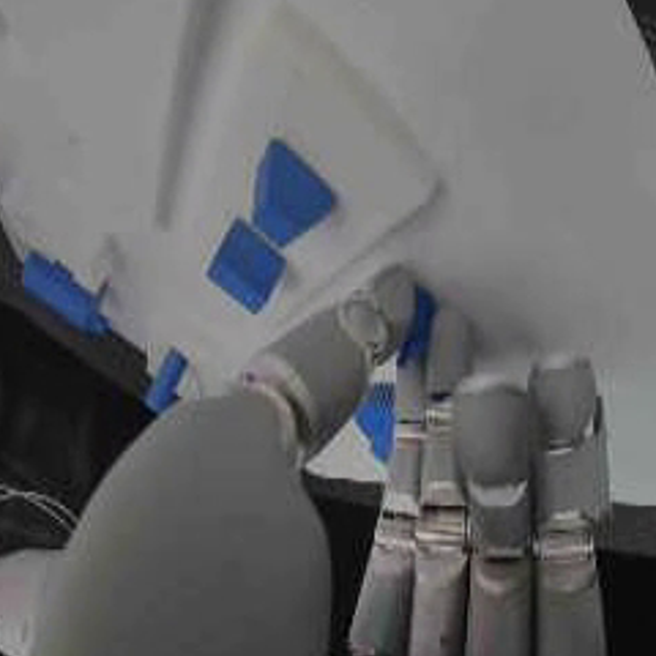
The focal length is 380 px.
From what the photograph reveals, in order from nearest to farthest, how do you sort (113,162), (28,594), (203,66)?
(203,66) → (113,162) → (28,594)

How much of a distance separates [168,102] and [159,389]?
178 millimetres

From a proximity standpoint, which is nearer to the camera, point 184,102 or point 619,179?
point 619,179

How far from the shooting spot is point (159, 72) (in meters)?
0.094

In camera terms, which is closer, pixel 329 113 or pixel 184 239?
pixel 329 113

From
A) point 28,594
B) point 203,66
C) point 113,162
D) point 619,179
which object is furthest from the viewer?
point 28,594

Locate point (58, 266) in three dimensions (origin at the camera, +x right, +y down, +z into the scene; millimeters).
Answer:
(-193, -47, 235)

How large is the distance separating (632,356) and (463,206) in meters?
0.067

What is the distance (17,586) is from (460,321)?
0.459 m

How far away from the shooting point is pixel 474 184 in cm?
9.0

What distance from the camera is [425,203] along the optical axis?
3.61 inches

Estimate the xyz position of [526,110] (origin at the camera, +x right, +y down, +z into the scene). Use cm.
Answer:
(4.1, -4.0, 7.1)

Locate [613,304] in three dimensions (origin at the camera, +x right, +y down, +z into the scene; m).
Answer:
(0.080, -0.010, 0.089)

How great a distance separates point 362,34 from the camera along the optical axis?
7.6 cm

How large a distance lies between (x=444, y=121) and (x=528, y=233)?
0.032 meters

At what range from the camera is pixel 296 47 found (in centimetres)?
7.8

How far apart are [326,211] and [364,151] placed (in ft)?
0.057

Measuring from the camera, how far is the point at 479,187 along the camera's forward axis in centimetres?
9.0

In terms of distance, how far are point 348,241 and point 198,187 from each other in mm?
64

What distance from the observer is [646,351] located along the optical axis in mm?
91

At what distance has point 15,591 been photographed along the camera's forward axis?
26.9cm

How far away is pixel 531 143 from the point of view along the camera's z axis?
0.248 ft

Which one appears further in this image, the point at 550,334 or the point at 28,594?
the point at 28,594
